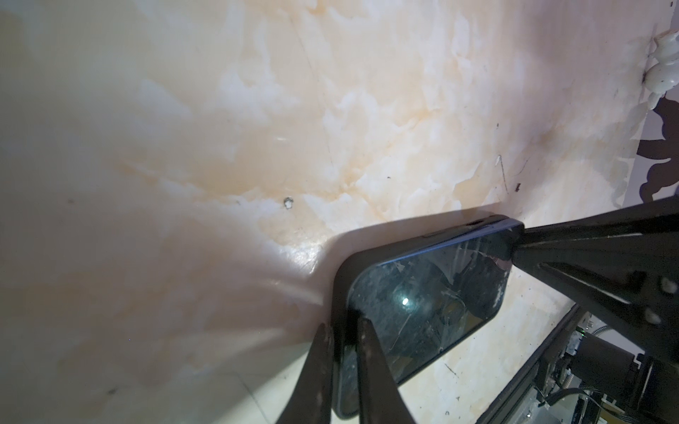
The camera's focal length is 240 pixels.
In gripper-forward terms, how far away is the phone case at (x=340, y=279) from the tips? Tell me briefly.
About 0.4 inches along the axis.
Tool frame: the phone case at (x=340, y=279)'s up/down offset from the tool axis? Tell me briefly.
Roughly 0.8 inches up.
